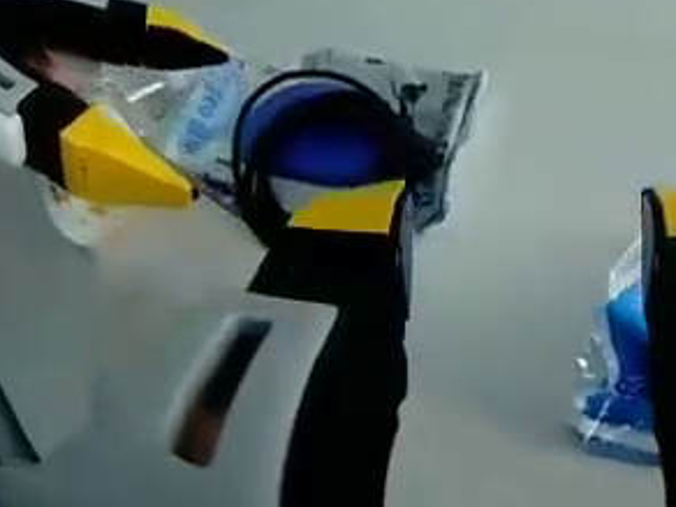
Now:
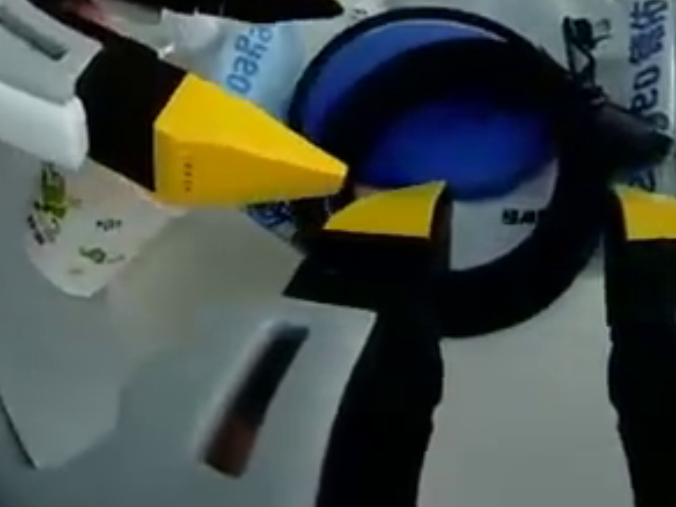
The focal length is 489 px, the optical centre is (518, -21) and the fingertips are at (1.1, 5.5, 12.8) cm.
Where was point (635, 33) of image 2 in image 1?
[448, 95]
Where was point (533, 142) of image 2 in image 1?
[374, 154]
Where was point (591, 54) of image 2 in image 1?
[414, 106]
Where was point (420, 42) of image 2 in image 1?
[315, 91]
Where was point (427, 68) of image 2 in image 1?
[318, 106]
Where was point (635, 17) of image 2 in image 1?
[451, 85]
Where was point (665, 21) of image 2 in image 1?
[464, 88]
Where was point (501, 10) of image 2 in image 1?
[369, 77]
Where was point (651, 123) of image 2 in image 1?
[436, 145]
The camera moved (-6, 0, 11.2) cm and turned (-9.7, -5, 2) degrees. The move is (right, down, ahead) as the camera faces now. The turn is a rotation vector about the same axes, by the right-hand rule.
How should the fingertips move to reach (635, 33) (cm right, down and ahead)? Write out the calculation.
In image 1: (448, 95)
Lens distortion: small
Corrected for the turn = (448, 95) rotated by (9.7, 5, -2) degrees = (495, 11)
Disparity in x = 495 - 635 = -140 px
Pixels from centre = 495 - 518 = -23 px
Depth = (focal length × move right - pixels from centre × move ahead) / disparity = (489 × (-6) - (-23) × 11.2) / (-140) = (-2934 - (-257.6)) / (-140) = -2676.4 / (-140) = 19.1 cm
Right of the camera ≈ 4.7 cm
Down from the camera ≈ 2.2 cm
From the fingertips = (right, down, depth) - fingertips = (4.7, 2.2, 19.1) - (1.1, 5.5, 12.8) = (3.6, -3.3, 6.3) cm
Between the fingers? no
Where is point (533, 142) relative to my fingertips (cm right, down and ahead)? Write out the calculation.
In image 1: (374, 154)
Lens distortion: too large to triangulate
Estimated depth ≈ 16.0 cm
Right of the camera ≈ 0.5 cm
Down from the camera ≈ 5.6 cm
From the fingertips = (right, down, depth) - fingertips = (0.5, 5.6, 16.0) - (1.1, 5.5, 12.8) = (-0.6, 0.1, 3.2) cm
Between the fingers? no
